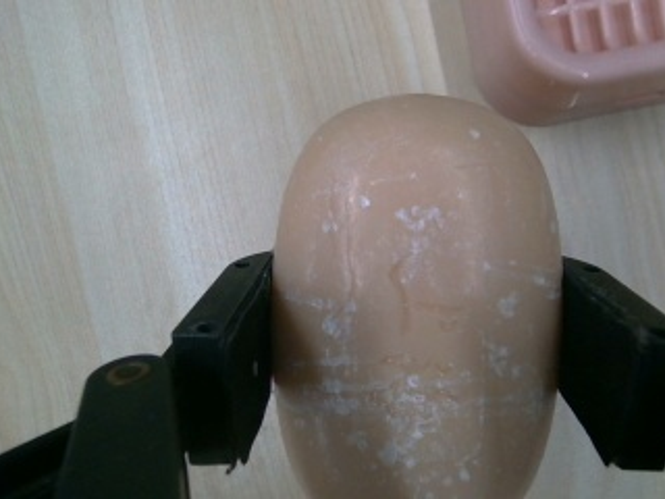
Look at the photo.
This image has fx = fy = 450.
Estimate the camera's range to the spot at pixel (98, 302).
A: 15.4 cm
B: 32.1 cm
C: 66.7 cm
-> A: 15.4 cm
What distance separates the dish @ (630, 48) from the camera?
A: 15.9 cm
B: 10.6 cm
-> B: 10.6 cm
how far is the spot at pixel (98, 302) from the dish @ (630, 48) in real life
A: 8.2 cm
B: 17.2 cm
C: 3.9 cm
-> B: 17.2 cm
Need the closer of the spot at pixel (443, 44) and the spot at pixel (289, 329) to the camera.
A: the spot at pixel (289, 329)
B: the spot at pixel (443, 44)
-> A: the spot at pixel (289, 329)
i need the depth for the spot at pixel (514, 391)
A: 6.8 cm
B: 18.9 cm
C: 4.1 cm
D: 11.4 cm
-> A: 6.8 cm
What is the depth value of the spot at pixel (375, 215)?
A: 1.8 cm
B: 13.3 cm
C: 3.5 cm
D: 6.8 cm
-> D: 6.8 cm
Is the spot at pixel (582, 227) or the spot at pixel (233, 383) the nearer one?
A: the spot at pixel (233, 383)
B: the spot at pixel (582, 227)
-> A: the spot at pixel (233, 383)
